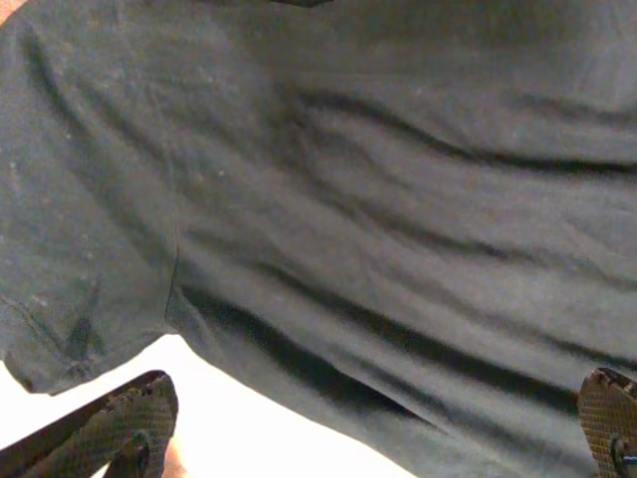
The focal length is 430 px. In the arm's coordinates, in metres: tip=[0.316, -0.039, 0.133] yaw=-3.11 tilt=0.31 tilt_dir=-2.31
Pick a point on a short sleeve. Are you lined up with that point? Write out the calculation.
Short sleeve: at (32, 319)
Going straight down, the gripper lands at: (320, 240)
Offset right in the picture ≈ -0.145 m
Offset up in the picture ≈ -0.036 m
Picture right, in the arm's axes = (cos(yaw), sin(yaw)) = (cos(-3.11), sin(-3.11)) = (-1.000, -0.032)
Picture up, in the arm's axes = (-sin(yaw), cos(yaw)) = (0.032, -1.000)
Move = offset right × picture right + offset up × picture up = -0.145 × (-1.000, -0.032) + (-0.036) × (0.032, -1.000) = (0.144, 0.041) m
Goal = tip + move = (0.316, -0.039) + (0.144, 0.041) = (0.460, 0.002) m
Distance to move = √(0.144² + 0.041²) = 0.150 m
Lined up (within 0.02 m)? 0.150 ≥ 0.02, so no
